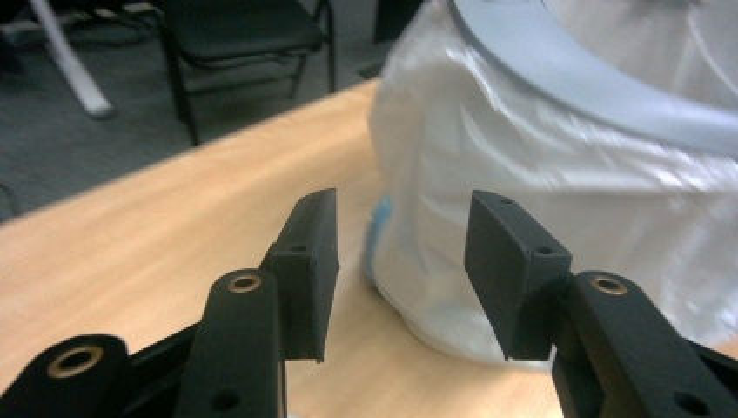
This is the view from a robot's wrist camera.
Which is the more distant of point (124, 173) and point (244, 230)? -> point (124, 173)
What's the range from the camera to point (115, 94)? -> 138.0 cm
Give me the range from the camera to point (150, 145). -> 124.3 cm
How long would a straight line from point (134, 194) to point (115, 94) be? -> 129.0 cm
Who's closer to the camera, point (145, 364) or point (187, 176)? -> point (145, 364)
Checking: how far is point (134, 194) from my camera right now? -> 37.4 cm
